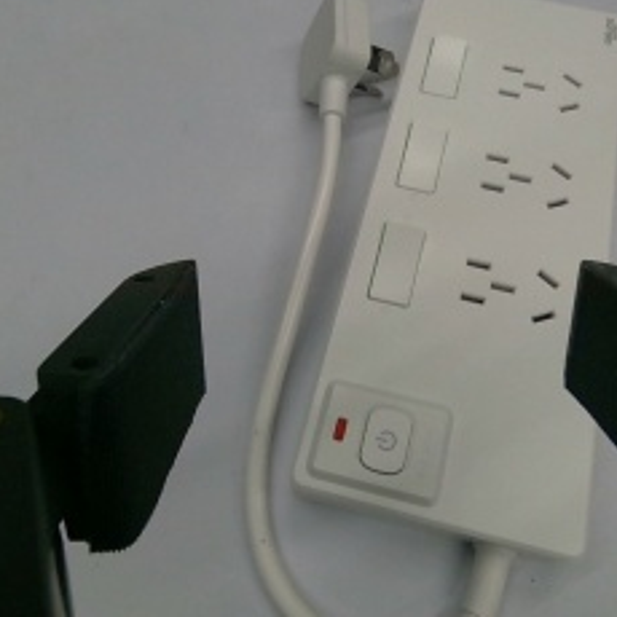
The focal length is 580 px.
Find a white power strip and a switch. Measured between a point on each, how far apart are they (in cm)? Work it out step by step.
White power strip: pixel (449, 438), depth ≈ 17.2 cm
Switch: pixel (384, 441), depth ≈ 16.9 cm
Difference across the image ≈ 1.9 cm
Depth difference = 17.2 − 16.9 = 0.3 cm
Distance = √(difference across the image² + depth difference²) = √(1.9² + 0.3²) = 1.9 cm
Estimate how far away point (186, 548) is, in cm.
18.1
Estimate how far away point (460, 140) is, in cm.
21.3
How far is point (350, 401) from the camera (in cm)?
17.4
